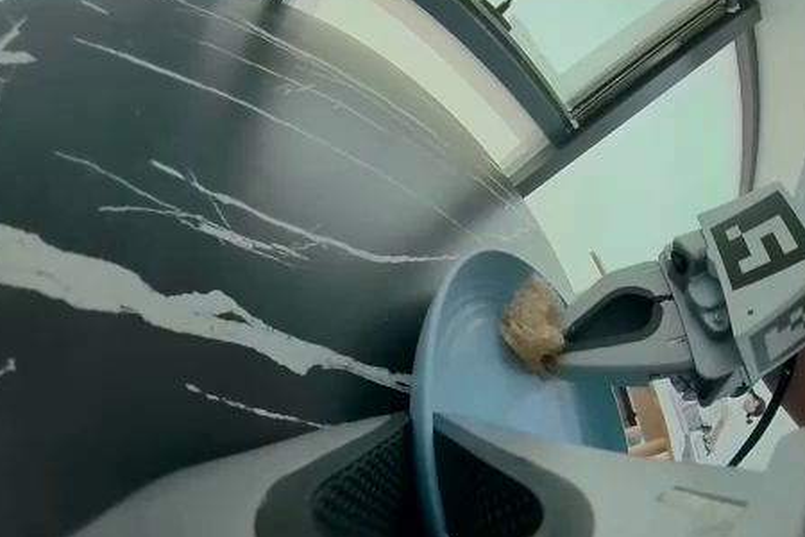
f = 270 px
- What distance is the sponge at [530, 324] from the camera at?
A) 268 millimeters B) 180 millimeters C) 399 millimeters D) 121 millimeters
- B)
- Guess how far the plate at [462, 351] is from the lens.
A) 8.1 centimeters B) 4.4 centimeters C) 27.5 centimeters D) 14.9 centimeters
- D)
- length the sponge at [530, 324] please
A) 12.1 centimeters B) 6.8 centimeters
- B)
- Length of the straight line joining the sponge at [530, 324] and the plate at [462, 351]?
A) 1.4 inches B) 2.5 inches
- B)
